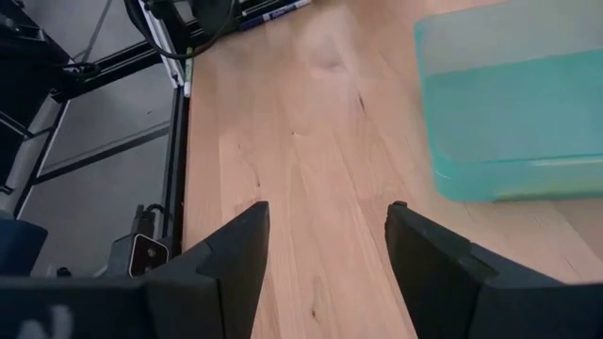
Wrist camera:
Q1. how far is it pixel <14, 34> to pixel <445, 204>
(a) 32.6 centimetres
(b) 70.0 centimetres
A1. b

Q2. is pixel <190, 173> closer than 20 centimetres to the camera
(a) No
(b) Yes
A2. a

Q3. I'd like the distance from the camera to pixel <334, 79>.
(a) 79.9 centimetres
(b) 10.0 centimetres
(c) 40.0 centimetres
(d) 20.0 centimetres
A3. c

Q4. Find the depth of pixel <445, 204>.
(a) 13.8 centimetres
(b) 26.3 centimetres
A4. b

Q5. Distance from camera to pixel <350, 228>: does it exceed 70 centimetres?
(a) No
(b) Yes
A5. a

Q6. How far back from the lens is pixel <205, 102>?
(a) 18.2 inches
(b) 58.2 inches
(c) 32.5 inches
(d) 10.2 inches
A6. a

